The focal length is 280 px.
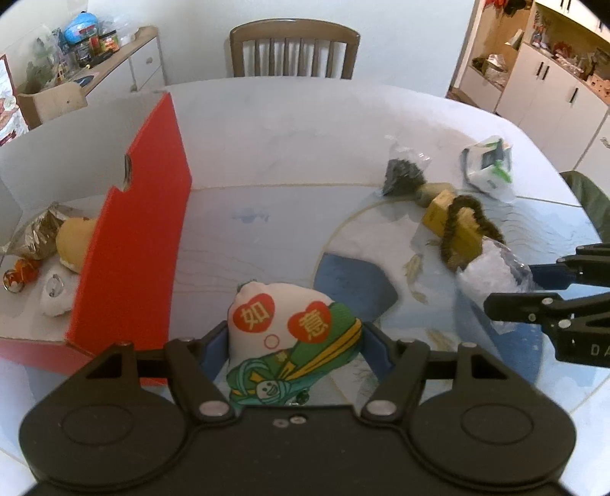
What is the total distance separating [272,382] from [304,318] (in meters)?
0.032

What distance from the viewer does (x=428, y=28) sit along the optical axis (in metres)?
0.807

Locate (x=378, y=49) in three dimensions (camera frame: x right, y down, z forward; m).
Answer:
(0.308, -0.849, 0.898)

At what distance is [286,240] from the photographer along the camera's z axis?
25.1 centimetres

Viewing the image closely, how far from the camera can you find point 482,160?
0.319 m

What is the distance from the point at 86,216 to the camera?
0.239 m

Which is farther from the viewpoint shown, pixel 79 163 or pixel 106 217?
pixel 79 163

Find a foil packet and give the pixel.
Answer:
(36, 232)

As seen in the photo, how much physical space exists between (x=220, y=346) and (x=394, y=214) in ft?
0.742

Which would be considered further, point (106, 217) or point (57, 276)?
point (57, 276)

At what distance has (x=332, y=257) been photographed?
24.7 centimetres

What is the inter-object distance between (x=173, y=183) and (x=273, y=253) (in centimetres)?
10.8

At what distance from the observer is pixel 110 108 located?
18.8cm

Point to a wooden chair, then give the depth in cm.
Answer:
(292, 50), 84.1 cm

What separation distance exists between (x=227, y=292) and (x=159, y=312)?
0.057 meters

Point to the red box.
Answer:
(134, 243)

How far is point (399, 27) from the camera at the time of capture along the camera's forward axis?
2.651 feet

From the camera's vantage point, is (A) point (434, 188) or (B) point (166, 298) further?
(A) point (434, 188)

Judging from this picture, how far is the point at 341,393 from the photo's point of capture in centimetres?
19.2

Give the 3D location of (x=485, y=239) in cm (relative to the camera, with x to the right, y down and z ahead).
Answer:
(16.8, -1.7, 22.4)
